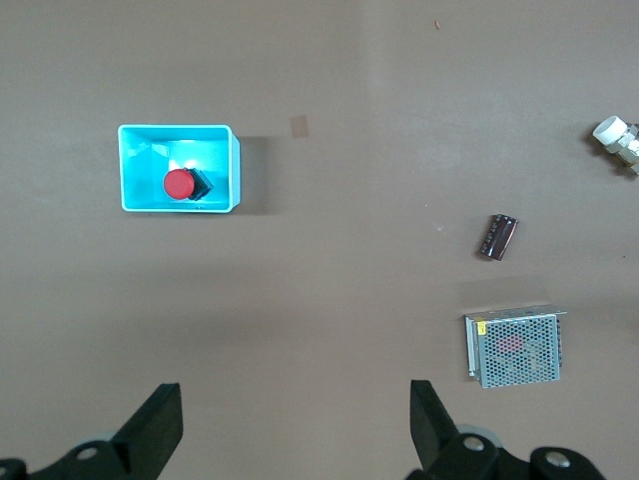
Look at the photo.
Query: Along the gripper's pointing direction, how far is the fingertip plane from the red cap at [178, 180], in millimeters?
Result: 323 millimeters.
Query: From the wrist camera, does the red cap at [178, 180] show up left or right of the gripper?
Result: Left.
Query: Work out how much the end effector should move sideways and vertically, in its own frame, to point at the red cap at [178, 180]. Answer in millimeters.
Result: Left 168 millimeters / up 113 millimeters.
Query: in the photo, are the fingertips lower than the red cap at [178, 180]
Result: Yes.
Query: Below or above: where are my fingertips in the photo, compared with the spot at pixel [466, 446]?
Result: Above.
